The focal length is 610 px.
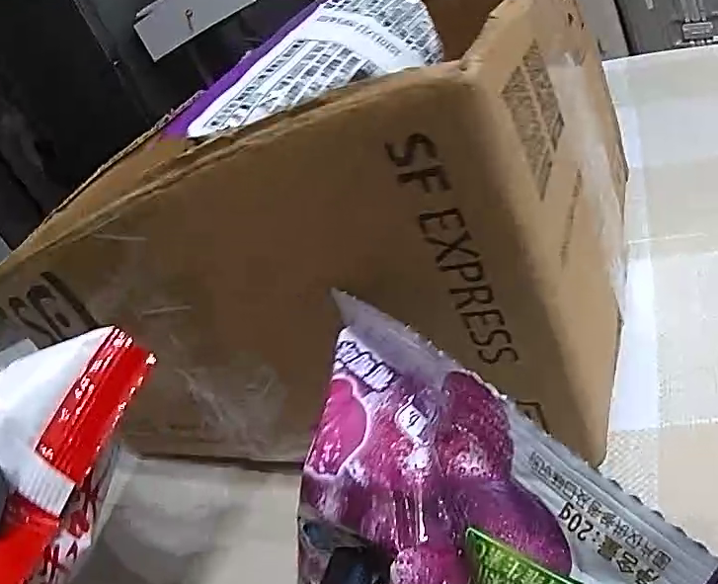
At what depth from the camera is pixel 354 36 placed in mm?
139

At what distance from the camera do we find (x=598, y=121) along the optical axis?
0.612 ft

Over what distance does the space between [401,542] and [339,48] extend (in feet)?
0.357

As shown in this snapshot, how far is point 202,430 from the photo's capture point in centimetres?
20.6

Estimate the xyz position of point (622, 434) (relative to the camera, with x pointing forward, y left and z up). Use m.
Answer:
(0.151, -0.072, -0.037)

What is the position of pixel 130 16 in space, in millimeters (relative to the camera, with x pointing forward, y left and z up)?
(1943, 851, 1027)

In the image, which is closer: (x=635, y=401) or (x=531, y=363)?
(x=531, y=363)

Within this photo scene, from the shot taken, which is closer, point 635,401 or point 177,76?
point 635,401

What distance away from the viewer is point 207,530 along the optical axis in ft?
0.650

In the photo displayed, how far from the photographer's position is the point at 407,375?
4.40 inches

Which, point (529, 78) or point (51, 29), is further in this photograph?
point (51, 29)

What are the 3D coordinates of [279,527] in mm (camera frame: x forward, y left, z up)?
(184, 27, -74)

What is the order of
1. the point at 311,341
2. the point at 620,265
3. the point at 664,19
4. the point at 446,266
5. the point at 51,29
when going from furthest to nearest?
the point at 51,29
the point at 664,19
the point at 620,265
the point at 311,341
the point at 446,266

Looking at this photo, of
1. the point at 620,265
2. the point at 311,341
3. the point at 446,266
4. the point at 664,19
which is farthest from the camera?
the point at 664,19

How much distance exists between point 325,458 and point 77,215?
0.614ft

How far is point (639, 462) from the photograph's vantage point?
0.141 m

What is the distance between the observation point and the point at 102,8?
6.075 feet

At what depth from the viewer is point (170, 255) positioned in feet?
0.475

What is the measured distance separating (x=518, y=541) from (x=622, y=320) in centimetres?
12.3

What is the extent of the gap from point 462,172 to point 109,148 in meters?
2.397

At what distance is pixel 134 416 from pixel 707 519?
201 millimetres

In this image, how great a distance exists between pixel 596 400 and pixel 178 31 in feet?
6.638

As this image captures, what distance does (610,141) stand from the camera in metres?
0.208
